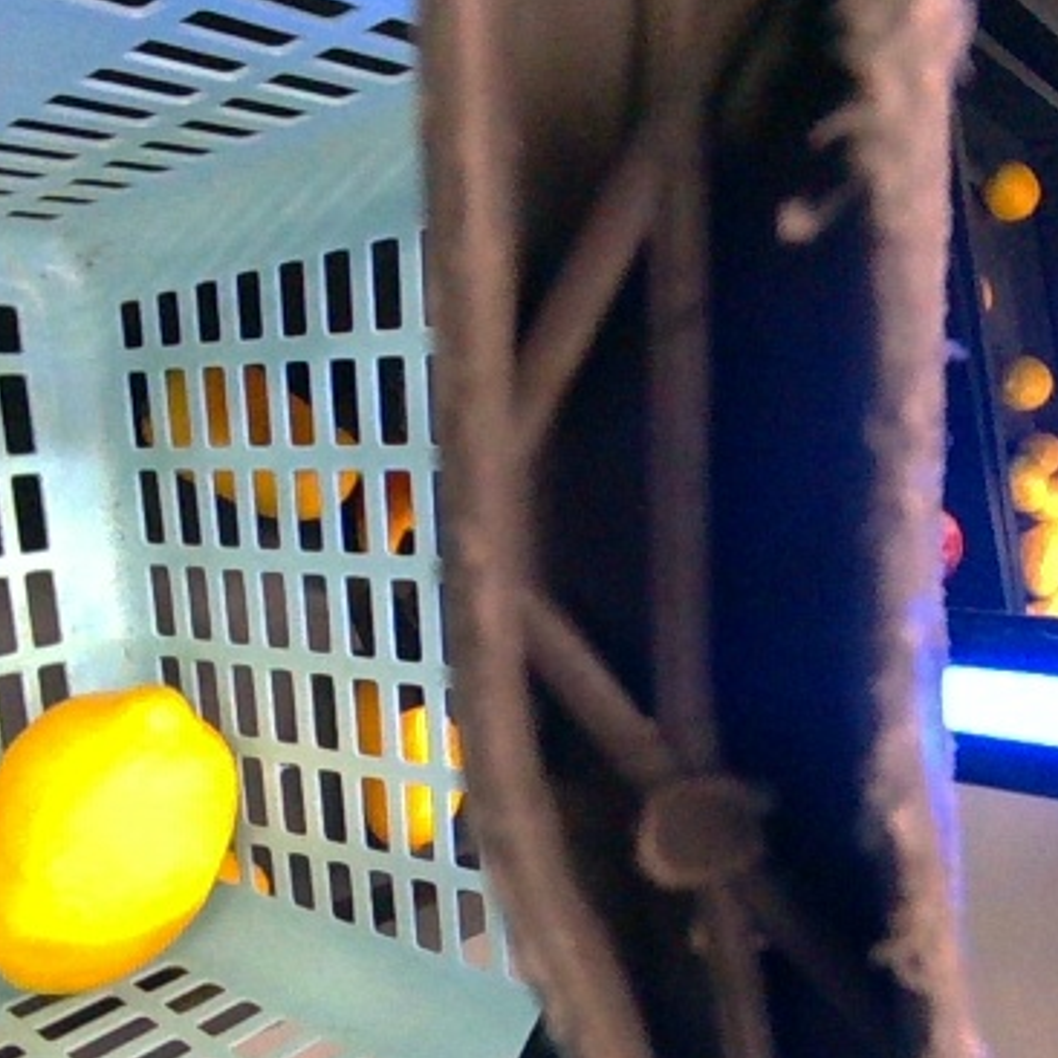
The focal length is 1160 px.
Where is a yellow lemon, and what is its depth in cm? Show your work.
Pixel: (102, 836)
Opposite edges: (7, 751), (184, 929)
Size in pixels = sqrt((184 - 7)^2 + (929 - 751)^2) = 251 px
Actual size: about 6.7 cm
Depth = focal length * actual size / size in pixels = 1160 * 6.7 / 251 = 31.0 cm
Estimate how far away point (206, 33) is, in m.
0.188
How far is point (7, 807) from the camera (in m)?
0.291
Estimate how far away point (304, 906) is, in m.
0.333
